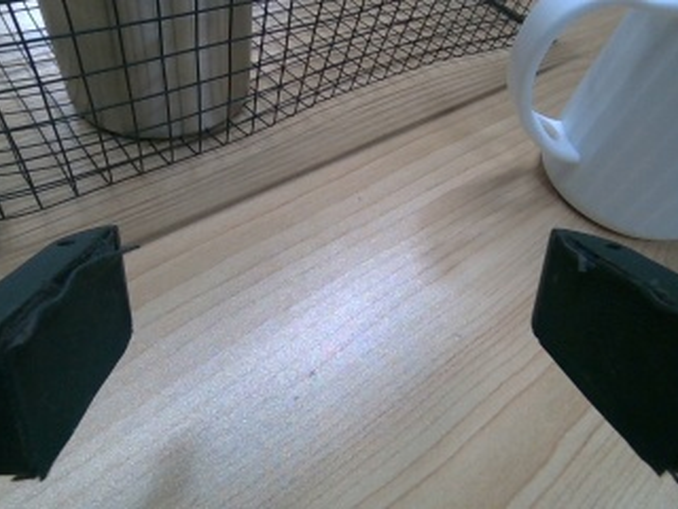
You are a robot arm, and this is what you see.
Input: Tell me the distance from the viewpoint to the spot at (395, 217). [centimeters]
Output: The spot at (395, 217) sits about 20.5 cm away.
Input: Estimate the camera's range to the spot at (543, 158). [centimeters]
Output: Roughly 24.0 cm from the viewpoint.
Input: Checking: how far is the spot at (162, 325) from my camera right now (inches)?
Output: Close to 6.1 in.
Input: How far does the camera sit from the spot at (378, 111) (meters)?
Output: I'd say 0.251 m.
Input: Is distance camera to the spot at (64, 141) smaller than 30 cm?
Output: yes
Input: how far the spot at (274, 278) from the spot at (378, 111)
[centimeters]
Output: 12.5 cm
